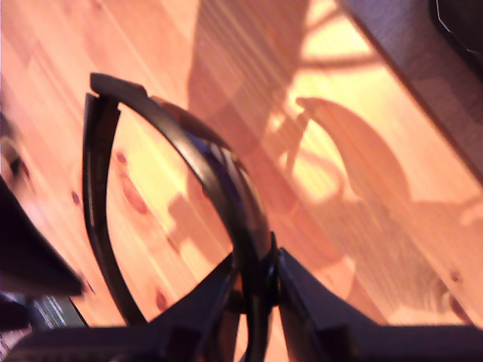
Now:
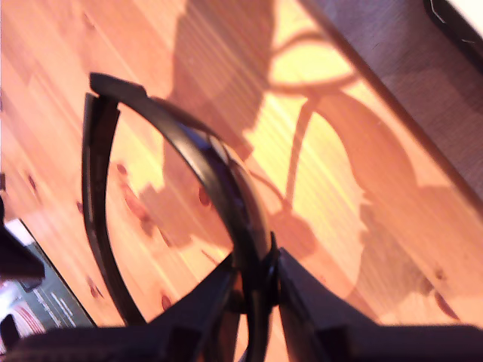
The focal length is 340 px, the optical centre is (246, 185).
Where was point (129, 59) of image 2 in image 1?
[136, 41]
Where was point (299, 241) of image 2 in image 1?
[307, 238]
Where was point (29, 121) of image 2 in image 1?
[27, 105]
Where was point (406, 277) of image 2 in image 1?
[419, 278]
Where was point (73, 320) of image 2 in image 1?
[63, 317]
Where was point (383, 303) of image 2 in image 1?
[393, 306]
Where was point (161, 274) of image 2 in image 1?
[157, 269]
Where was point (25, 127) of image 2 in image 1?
[21, 111]
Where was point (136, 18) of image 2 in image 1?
out of view
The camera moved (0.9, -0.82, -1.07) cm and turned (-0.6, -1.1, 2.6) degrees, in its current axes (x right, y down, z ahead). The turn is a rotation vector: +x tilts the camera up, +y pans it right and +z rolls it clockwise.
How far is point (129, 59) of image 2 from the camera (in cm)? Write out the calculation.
In image 1: (136, 41)
Lens distortion: small
With the camera's turn undone = (136, 41) rotated by (0.6, 1.1, -2.6) degrees = (136, 43)
Shift in y = 43 - 59 = -16 px
Pixels from centre = 43 - 185 = -142 px
Depth = (focal length · move down - pixels from centre · move ahead) / shift = (340 · (-0.82) - (-142) · (-1.07)) / (-16) = (-278.8 - 151.94) / (-16) = -430.74 / (-16) = 26.9 cm
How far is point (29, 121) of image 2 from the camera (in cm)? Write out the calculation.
In image 1: (27, 105)
Lens distortion: small
With the camera's turn undone = (27, 105) rotated by (0.6, 1.1, -2.6) degrees = (32, 112)
Shift in y = 112 - 121 = -9 px, too small to triangulate
Estimated depth ≈ 39.9 cm
